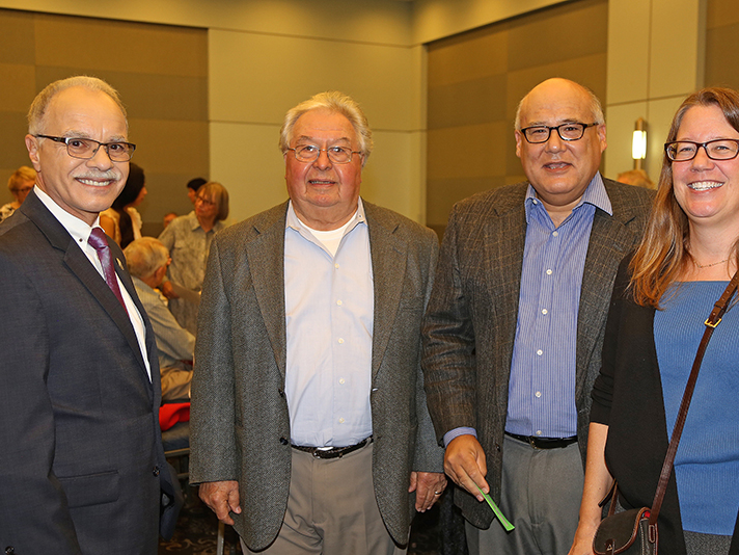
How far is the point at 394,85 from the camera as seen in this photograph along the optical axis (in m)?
11.5

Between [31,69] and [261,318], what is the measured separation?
344 inches

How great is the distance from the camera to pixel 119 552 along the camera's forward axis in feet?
5.55

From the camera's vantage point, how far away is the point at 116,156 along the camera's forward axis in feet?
5.98

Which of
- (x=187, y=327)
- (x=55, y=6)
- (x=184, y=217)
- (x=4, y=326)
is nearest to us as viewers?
(x=4, y=326)

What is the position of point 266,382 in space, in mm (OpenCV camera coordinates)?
(-317, 324, 2220)

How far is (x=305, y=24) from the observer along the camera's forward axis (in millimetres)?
10776

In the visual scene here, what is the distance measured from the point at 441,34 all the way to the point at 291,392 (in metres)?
9.71

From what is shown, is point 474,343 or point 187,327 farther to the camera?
point 187,327

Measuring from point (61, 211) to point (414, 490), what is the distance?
1386 mm

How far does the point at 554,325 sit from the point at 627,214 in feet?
1.36

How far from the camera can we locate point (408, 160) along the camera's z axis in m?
11.8

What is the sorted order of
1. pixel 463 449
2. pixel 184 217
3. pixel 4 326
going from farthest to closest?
pixel 184 217, pixel 463 449, pixel 4 326

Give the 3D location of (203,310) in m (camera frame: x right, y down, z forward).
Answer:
(-0.53, 0.11, 2.33)

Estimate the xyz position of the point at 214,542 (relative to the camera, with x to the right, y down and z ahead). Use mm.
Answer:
(-830, 1415, 3875)

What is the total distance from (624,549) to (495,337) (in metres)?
0.76

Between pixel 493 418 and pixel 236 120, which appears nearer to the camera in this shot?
pixel 493 418

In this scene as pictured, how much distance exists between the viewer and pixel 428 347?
226cm

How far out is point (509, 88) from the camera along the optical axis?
32.7 feet

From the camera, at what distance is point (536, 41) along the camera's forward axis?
31.1 feet

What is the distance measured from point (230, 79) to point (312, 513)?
9.01m

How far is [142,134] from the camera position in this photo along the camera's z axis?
394 inches
